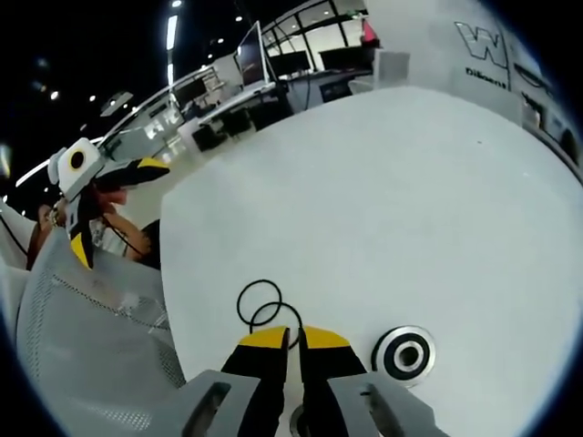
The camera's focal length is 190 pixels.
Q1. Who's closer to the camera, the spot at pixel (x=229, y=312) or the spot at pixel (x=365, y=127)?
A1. spot at pixel (x=229, y=312)

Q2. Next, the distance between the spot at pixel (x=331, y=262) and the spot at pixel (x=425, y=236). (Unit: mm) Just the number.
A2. 95

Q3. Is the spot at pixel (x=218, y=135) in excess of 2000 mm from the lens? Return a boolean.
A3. true

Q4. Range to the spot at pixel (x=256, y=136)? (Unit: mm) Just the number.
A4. 460

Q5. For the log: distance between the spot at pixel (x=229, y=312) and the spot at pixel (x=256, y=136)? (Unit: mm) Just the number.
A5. 450

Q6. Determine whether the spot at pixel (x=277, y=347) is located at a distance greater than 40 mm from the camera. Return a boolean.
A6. true

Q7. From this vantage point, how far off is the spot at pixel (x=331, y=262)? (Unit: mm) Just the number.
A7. 165

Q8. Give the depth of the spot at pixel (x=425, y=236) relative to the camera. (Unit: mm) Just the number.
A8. 150

